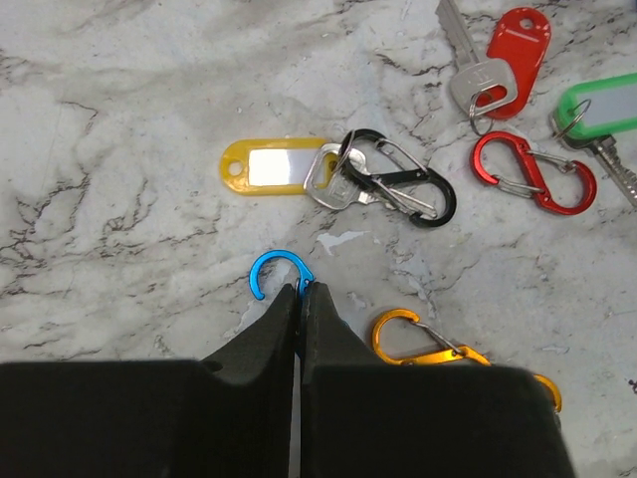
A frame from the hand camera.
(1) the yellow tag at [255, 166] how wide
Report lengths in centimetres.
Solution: 2.2 centimetres
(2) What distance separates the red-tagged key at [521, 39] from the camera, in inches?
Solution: 6.2 inches
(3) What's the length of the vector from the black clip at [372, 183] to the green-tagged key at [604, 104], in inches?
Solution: 4.0 inches
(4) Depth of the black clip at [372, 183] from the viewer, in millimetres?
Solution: 147 millimetres
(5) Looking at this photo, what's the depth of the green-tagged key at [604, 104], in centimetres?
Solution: 15.6 centimetres
